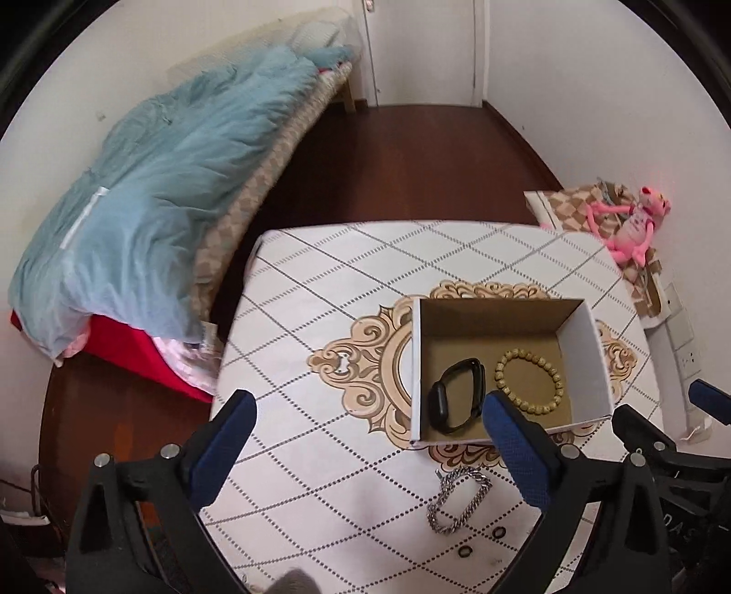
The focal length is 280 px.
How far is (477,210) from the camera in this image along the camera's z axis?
102.0 cm

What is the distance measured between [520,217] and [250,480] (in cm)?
119.8

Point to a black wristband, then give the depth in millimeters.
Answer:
[457, 400], 250 millimeters

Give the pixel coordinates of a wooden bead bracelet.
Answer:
[530,381]

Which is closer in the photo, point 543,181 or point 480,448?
point 480,448

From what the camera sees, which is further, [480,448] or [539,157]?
[539,157]

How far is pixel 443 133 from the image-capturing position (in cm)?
143.0

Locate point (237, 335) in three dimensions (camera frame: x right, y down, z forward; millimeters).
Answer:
(-161, 31, 318)

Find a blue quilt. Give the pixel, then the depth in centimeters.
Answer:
[151,201], 28.6 centimeters

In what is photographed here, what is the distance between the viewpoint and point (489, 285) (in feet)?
1.032

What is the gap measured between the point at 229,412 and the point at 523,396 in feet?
0.861

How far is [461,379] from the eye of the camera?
259mm

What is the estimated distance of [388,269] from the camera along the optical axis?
0.344 meters

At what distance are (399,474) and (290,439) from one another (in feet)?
0.363

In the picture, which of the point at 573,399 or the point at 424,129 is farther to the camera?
the point at 424,129

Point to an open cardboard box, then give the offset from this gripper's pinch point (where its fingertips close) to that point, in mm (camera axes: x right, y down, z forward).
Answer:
(594, 338), offset (208, -9, 65)

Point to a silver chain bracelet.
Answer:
(459, 500)

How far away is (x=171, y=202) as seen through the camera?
0.314 meters

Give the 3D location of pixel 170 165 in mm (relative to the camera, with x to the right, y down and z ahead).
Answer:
(-338, -247, 340)

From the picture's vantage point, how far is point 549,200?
68.7 cm

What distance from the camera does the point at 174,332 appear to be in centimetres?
32.0

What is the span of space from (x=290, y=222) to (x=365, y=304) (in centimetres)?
89.7
